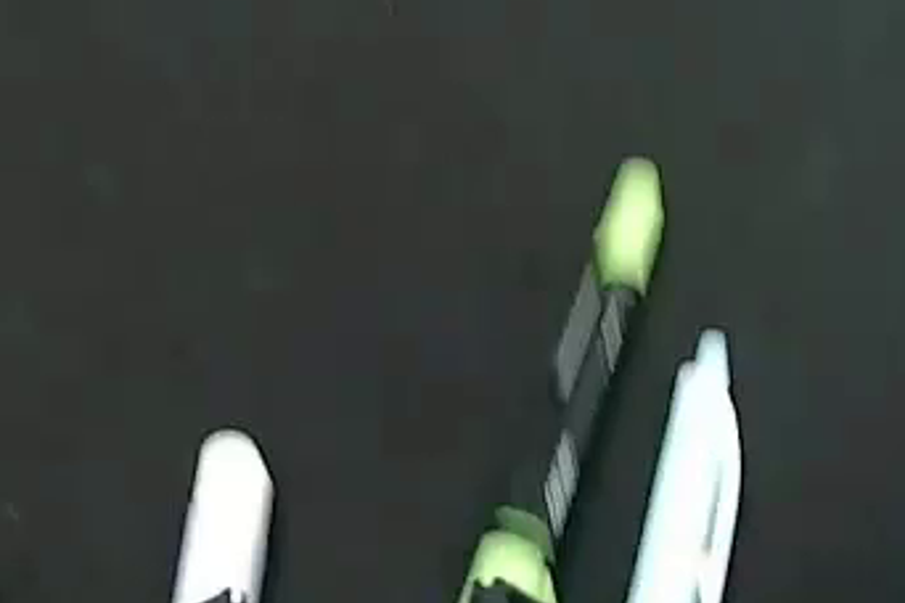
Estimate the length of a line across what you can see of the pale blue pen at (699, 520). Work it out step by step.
True size ~ 1.7 cm
Opposite edges: (646, 509), (733, 528)
Apparent size = sqrt((733 - 646)**2 + (528 - 509)**2) = 89 px
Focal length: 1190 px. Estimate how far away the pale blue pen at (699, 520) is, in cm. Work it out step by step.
Depth = focal length * true size / apparent size = 1190 * 1.7 / 89 = 22.7 cm
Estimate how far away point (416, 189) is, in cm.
26.6
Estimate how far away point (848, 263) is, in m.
0.264
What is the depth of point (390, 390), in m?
0.244
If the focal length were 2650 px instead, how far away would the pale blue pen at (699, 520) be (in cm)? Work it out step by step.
Depth = focal length * true size / apparent size = 2650 * 1.7 / 89 = 50.6 cm
